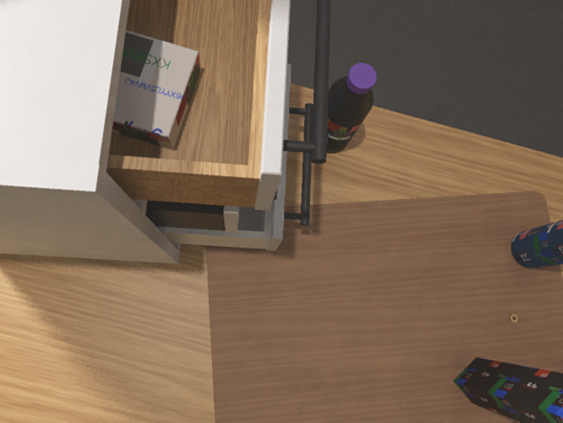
- depth from camera for the spot at pixel column 52, row 223
[millimetres] Roughly is fine. Digits only.
= 344
- Does the spot at pixel column 164, row 106 appear closer to the camera than the bottle at column 348, row 106 in this picture? Reply YES or NO.
= YES.
- closer one? the box at column 533, row 394 / the spot at pixel column 214, row 266
= box at column 533, row 394
- Guess how far the spot at pixel column 377, row 366 is from the lens. [millimetres] Roughly is fine. Digits only.
= 594
- Please tell me the depth of the spot at pixel column 12, row 90 as seen from the camera. [millimetres] Roughly is fine. Digits only.
= 248
- Can you tell how far the spot at pixel column 248, row 28 is from the camera? [millimetres] Roughly is fine. Digits only.
= 398
- distance from camera to the spot at pixel column 154, row 253? [millimetres] Roughly is fine. Digits only.
= 494
